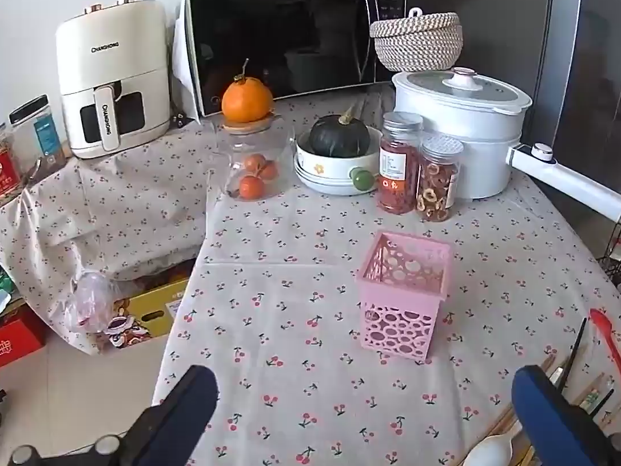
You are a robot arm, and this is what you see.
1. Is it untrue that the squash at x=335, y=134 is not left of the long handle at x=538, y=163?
yes
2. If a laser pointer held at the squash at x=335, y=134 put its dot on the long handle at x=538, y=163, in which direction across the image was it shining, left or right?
right
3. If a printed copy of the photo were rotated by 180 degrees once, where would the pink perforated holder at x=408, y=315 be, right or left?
left
